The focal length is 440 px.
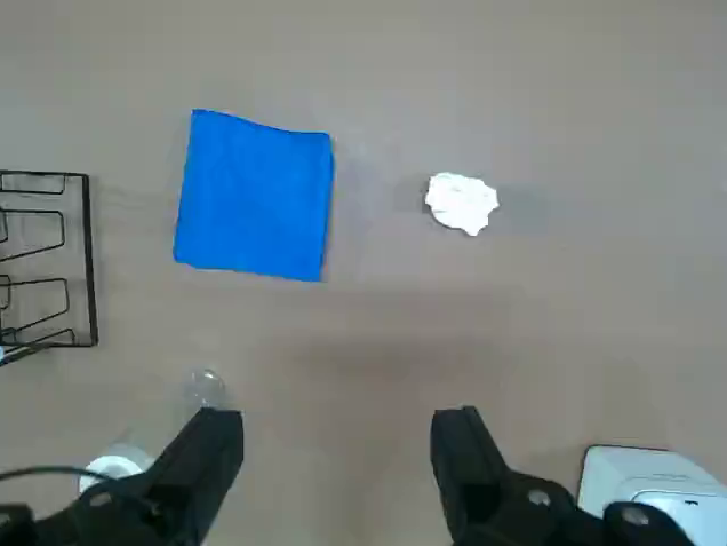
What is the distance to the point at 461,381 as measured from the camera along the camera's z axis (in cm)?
60.0

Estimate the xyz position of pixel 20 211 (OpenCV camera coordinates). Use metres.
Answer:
(-0.441, -0.079, 0.569)

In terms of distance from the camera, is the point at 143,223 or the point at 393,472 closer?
the point at 143,223

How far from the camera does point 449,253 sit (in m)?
0.577

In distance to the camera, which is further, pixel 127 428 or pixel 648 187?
pixel 127 428

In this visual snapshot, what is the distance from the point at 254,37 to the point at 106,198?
0.904 feet

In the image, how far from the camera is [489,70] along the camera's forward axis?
546mm

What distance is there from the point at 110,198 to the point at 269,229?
21.0cm

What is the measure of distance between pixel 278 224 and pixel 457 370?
30.6cm

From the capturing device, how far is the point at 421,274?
58.0cm

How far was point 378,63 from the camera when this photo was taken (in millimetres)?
545

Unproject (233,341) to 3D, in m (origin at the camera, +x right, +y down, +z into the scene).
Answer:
(-0.174, 0.092, 0.593)

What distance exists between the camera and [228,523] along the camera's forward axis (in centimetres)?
62.9

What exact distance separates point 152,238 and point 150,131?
135 mm

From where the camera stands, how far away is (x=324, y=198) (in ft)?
1.801

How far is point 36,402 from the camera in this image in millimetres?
605

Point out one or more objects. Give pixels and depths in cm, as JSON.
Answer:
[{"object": "tissue", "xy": [462, 204], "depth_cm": 54.7}]
